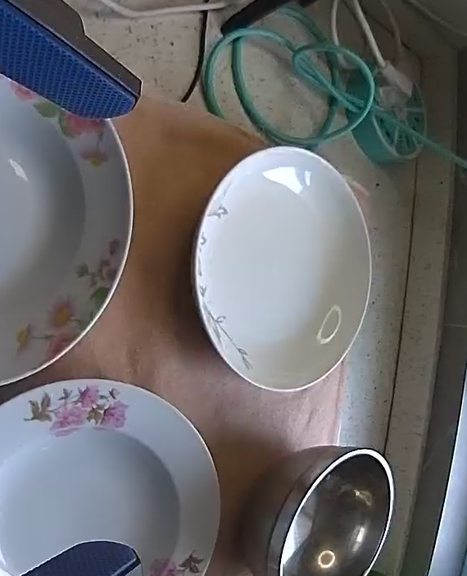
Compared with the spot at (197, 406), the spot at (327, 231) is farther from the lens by 0.069 meters.
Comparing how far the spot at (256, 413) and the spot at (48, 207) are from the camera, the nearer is the spot at (48, 207).
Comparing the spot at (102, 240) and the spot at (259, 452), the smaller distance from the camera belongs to the spot at (102, 240).
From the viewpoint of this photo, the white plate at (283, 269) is 0.371 meters away.
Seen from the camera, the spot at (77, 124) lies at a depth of 0.247 meters.
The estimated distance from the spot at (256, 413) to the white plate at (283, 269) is 0.107 meters.
